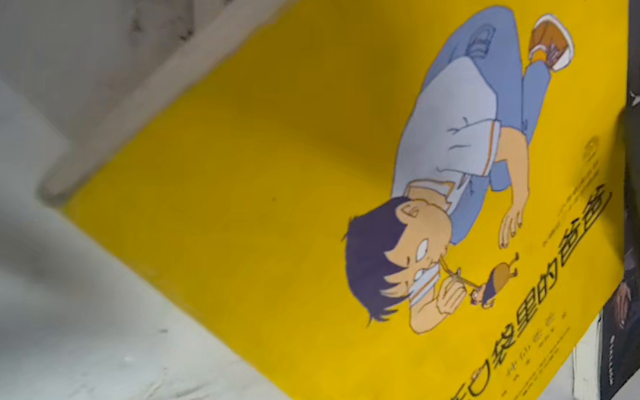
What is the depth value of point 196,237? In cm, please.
9.4
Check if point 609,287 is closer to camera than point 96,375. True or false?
false
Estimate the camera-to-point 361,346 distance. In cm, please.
13.2
